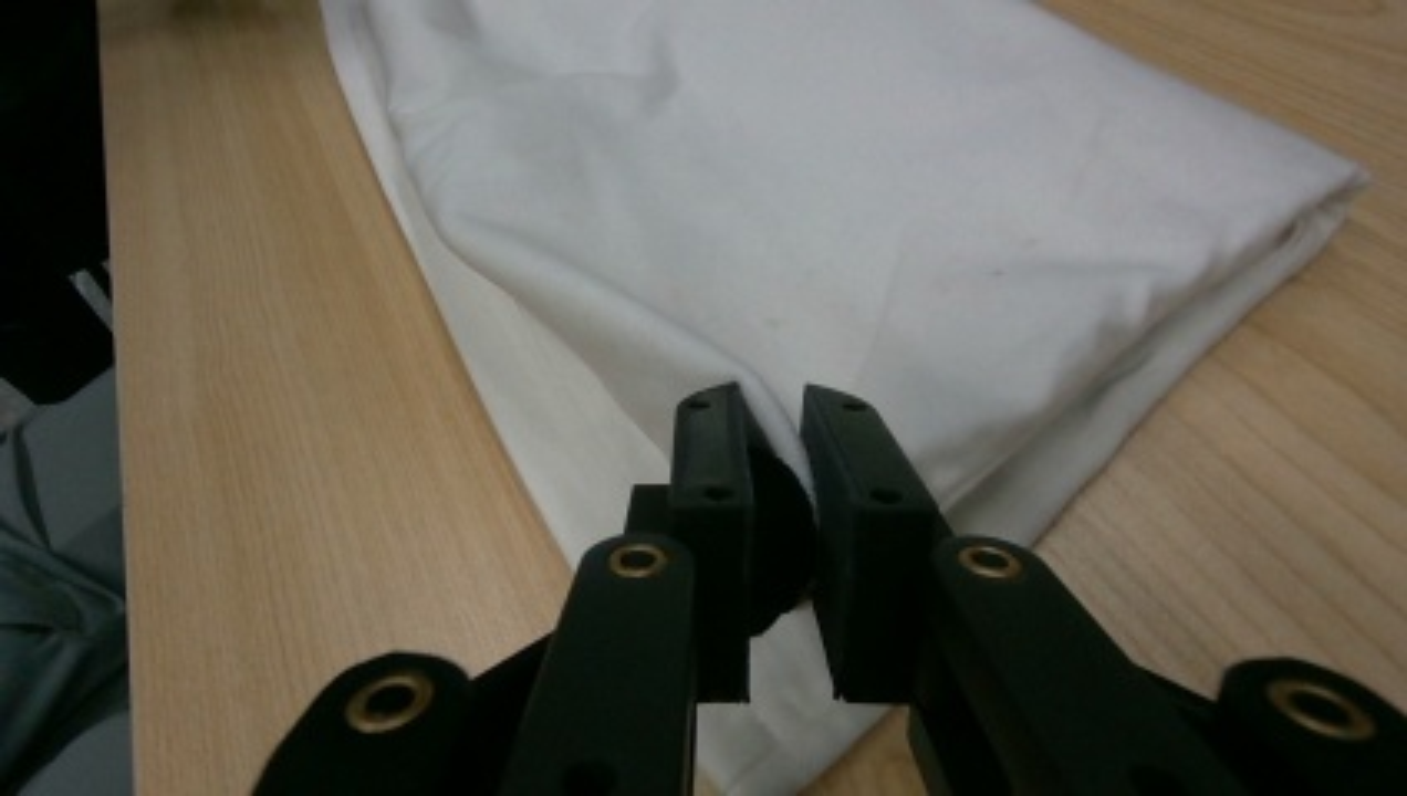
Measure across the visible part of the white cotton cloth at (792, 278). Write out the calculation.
Actual size ≈ 20.1 cm
Edge pixels: (429, 278), (1282, 278)
Size in the image = 1282 − 429 = 853 px
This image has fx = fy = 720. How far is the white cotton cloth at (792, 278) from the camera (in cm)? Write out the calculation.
Distance from the camera = focal length × actual size ÷ size in the image = 720 × 20.1 ÷ 853 = 17.0 cm
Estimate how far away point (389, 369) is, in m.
0.191
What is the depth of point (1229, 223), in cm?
13.6
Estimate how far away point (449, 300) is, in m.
0.195
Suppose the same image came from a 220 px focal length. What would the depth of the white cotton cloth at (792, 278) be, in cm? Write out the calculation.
Distance from the camera = focal length × actual size ÷ size in the image = 220 × 20.1 ÷ 853 = 5.2 cm
